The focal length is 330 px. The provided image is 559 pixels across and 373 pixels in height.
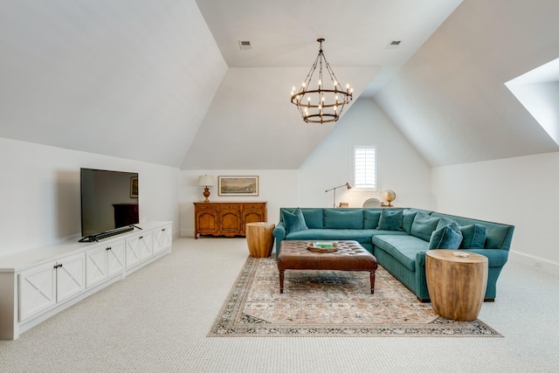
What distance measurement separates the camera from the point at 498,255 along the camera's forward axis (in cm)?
359

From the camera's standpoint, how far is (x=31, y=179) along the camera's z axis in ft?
11.8

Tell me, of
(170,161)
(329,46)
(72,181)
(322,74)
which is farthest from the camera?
(170,161)

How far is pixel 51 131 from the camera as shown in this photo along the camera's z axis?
3.69 meters

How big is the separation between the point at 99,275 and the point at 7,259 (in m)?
1.04

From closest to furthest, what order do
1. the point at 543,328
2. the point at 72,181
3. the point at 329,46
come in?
1. the point at 543,328
2. the point at 72,181
3. the point at 329,46

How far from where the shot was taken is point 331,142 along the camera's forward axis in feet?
28.1

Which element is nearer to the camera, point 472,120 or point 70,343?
point 70,343

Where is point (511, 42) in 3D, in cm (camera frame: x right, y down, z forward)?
(271, -169, 381)

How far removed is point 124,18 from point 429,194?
7.87m

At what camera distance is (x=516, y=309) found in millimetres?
3395

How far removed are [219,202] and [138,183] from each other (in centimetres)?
254

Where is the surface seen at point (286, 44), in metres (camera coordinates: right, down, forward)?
(0.10, -2.15, 4.95)

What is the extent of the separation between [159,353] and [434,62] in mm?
5481

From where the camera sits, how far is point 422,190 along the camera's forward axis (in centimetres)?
856

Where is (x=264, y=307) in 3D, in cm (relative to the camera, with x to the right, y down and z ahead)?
(-16, 130, 351)

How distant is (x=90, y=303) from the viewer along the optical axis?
3.64 meters

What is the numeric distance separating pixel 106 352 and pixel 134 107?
325 cm

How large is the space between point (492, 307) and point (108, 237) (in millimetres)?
4665

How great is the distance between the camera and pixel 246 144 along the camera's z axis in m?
7.59

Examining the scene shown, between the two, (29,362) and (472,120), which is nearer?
(29,362)

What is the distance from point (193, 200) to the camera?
27.4 ft
